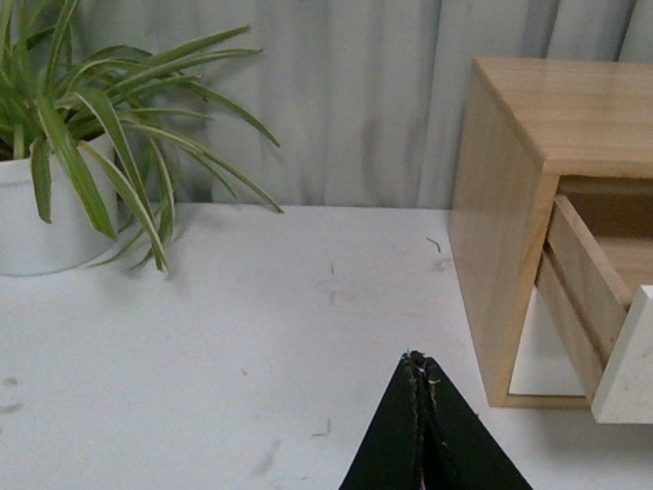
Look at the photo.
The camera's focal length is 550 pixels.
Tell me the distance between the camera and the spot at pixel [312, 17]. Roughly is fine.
23 in.

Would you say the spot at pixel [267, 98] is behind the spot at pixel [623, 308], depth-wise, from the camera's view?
Yes.

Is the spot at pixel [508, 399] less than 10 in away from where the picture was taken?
No.

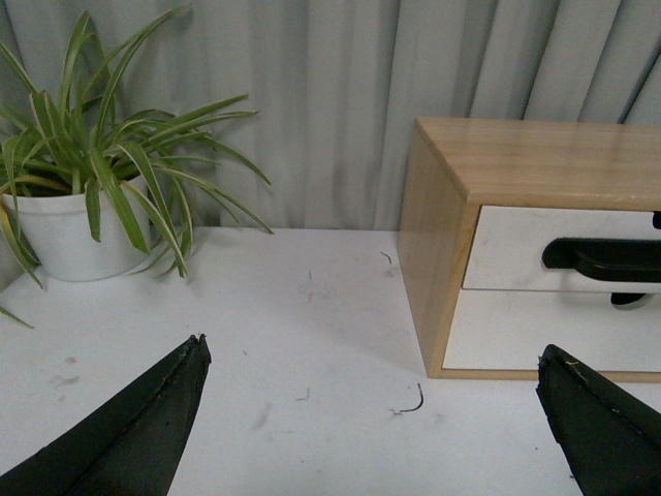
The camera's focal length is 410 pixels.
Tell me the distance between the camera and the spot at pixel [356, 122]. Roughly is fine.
24 in.

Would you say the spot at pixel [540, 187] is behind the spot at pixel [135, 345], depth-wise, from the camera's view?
No.

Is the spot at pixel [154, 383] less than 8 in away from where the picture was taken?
Yes.

